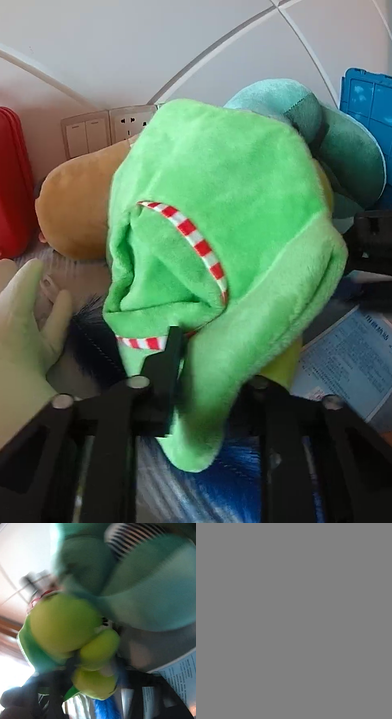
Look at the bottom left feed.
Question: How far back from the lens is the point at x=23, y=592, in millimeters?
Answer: 441

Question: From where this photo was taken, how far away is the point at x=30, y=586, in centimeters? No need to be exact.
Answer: 42

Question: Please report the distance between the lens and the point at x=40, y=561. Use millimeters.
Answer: 306

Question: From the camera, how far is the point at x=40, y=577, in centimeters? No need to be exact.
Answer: 38

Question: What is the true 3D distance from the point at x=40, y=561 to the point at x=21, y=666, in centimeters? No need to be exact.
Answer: 170

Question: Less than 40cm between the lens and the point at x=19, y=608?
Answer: No

